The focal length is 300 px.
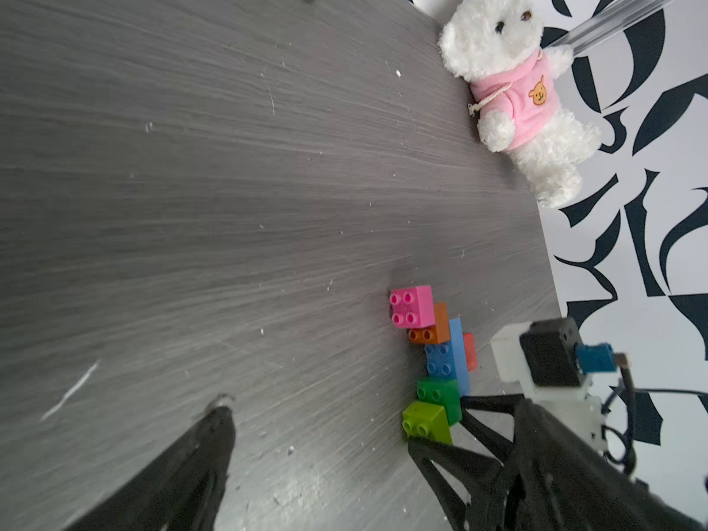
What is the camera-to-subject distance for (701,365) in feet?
1.54

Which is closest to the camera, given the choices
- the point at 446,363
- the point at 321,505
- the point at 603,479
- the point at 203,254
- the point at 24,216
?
the point at 603,479

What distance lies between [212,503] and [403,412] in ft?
0.62

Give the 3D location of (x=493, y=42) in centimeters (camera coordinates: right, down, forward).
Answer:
(18.7, -27.9, 37.7)

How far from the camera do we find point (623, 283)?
536mm

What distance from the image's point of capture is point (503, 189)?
478 millimetres

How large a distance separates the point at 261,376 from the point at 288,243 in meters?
0.08

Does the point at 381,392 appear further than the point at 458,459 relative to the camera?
Yes

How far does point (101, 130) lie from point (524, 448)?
0.22 metres

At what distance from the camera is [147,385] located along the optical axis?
5.95 inches

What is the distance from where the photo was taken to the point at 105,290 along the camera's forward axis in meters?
0.15

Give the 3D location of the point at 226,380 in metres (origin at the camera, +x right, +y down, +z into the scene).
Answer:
(-0.071, 0.060, 0.173)

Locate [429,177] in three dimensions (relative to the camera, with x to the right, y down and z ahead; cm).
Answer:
(9.0, -9.7, 34.1)

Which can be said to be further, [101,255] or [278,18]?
[278,18]

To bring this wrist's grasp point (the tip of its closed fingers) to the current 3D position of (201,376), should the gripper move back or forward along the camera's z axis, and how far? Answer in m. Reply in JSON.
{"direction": "forward", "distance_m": 0.069}

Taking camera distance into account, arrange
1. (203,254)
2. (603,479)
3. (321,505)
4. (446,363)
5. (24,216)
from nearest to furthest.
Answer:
(603,479) → (24,216) → (203,254) → (321,505) → (446,363)

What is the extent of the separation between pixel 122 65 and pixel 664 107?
28.93 inches

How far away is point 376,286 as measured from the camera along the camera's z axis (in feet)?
0.85

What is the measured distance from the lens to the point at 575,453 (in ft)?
0.23

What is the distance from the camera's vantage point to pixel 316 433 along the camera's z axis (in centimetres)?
20.3

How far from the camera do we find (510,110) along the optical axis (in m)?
0.40

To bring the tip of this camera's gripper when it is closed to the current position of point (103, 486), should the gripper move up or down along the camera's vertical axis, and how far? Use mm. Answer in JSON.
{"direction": "down", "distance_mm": 41}

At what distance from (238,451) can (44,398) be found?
88mm

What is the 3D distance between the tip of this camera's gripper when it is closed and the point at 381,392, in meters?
0.16

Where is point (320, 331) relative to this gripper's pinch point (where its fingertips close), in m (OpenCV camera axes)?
(-0.029, -0.004, 0.120)

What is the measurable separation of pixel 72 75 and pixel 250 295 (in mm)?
132

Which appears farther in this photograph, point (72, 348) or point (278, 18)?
point (278, 18)
